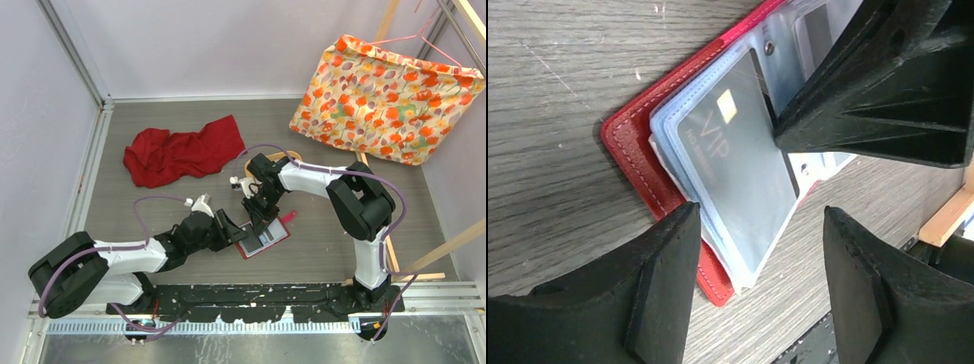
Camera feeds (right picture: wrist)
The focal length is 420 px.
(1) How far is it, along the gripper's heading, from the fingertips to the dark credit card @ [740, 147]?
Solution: 1.2in.
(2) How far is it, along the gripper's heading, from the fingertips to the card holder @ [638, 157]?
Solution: 0.4in.
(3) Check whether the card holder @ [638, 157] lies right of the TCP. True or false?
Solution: False.
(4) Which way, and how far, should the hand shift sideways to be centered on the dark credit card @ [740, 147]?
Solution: Left by 0.3in.
